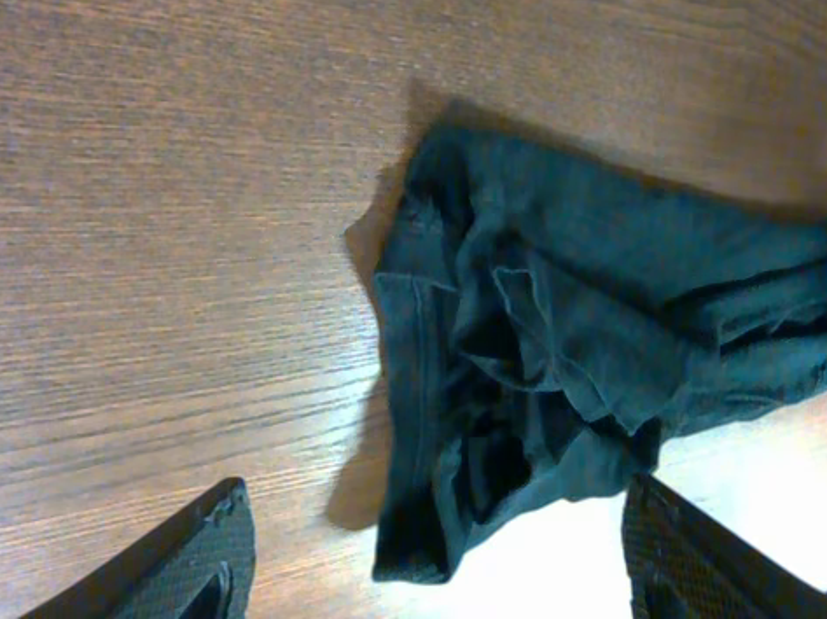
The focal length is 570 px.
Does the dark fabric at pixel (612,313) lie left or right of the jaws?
Right.

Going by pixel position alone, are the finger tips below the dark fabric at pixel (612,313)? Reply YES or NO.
YES.

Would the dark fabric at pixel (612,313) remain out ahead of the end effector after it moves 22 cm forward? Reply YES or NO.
NO.

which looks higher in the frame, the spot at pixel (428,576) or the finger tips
The finger tips.

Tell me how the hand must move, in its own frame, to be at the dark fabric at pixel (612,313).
Right 7.7 cm; down 4.2 cm; forward 15.5 cm.

